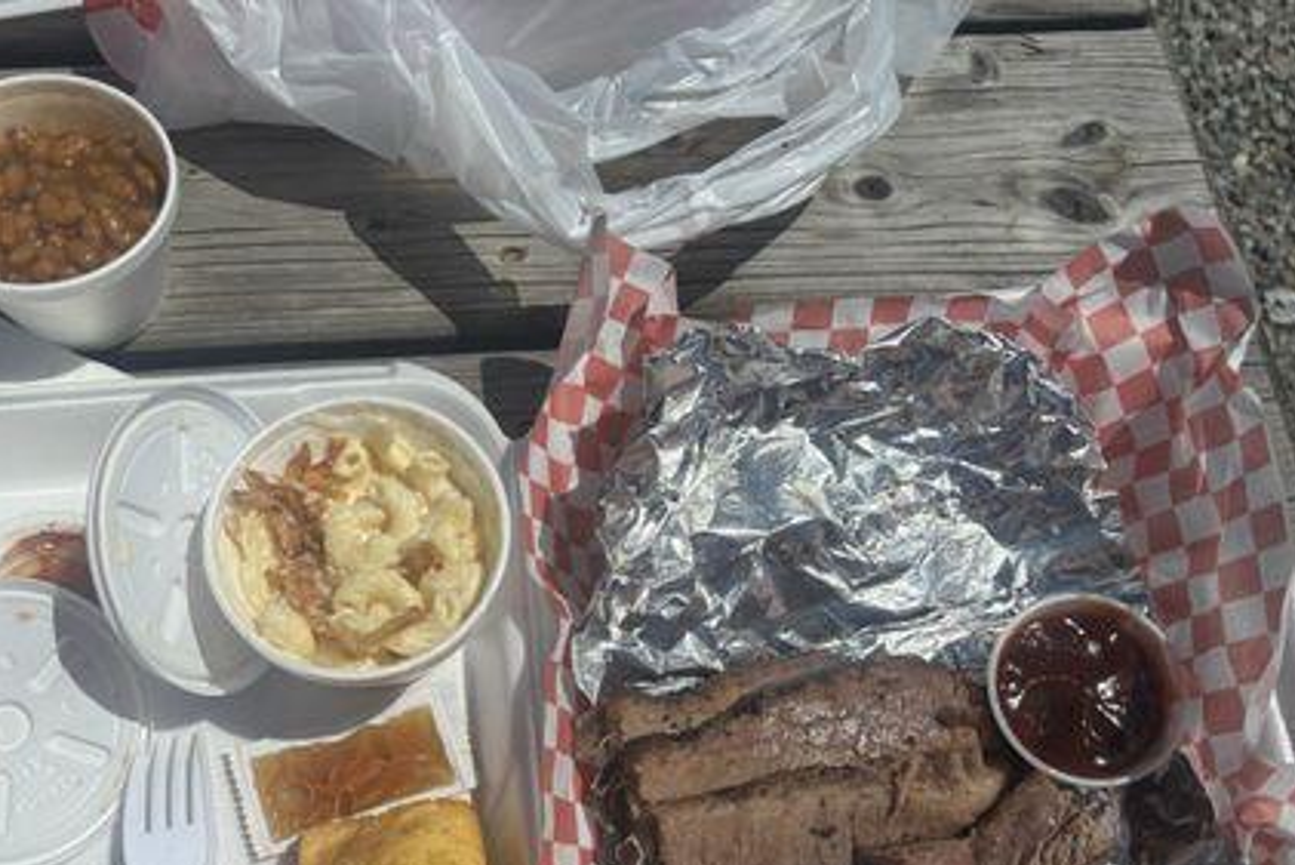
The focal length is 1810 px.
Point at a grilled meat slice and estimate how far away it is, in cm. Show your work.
Position in the image: (813, 731)
Endpoints: (625, 774), (979, 694)
Apparent size = sqrt((979 - 625)**2 + (774 - 694)**2) = 363 px
Physical size ~ 11.4 cm
Distance = focal length * physical size / apparent size = 1810 * 11.4 / 363 = 56.8 cm
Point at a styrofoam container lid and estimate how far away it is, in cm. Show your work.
Position in the image: (164, 537)
Endpoints: (161, 395), (179, 687)
Apparent size = sqrt((179 - 161)**2 + (687 - 395)**2) = 293 px
Physical size ~ 9.0 cm
Distance = focal length * physical size / apparent size = 1810 * 9.0 / 293 = 55.6 cm
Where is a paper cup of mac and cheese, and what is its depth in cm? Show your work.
Position in the image: (358, 540)
Endpoints: (210, 583), (502, 500)
Apparent size = sqrt((502 - 210)**2 + (583 - 500)**2) = 304 px
Physical size ~ 9.4 cm
Distance = focal length * physical size / apparent size = 1810 * 9.4 / 304 = 56.0 cm
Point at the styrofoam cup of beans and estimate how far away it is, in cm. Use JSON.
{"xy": [53, 220], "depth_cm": 56.4}
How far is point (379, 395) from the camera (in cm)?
57.7
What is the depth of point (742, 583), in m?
0.60
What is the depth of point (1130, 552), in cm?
59.9
